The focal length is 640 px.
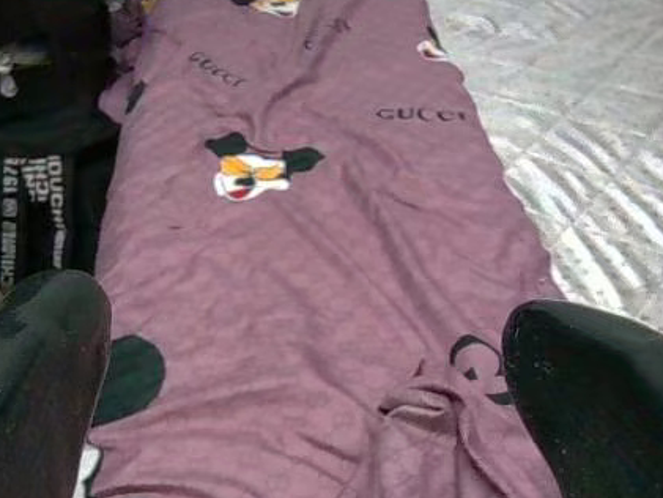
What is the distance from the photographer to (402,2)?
100.1 cm

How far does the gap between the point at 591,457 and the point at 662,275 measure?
21.93 inches

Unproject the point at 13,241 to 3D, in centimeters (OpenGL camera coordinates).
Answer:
(-51.4, 1.2, -98.8)

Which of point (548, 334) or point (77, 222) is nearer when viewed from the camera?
point (548, 334)

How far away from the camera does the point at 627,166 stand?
70.4 cm

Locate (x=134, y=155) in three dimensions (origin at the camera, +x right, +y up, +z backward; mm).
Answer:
(-235, 112, -747)

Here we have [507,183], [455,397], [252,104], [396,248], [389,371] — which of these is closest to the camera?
[455,397]

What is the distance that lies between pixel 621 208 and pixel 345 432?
386 mm

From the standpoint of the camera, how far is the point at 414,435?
37.2 centimetres

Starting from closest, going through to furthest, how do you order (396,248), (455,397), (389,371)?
(455,397) → (389,371) → (396,248)

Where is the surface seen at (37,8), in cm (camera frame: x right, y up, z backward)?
(-43.4, 35.4, -91.5)

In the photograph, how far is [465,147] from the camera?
28.25 inches

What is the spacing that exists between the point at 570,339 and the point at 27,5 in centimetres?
102.4

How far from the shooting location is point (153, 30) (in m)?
1.008

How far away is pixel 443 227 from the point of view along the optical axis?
0.606 meters

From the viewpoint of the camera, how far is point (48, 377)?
0.071m

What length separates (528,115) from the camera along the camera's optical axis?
2.598 feet

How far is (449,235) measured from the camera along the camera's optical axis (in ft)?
1.958

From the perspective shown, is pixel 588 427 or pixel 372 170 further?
pixel 372 170

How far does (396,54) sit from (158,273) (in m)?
0.476

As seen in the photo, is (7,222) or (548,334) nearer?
(548,334)

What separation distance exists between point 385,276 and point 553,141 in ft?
1.019

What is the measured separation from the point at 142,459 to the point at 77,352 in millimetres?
381
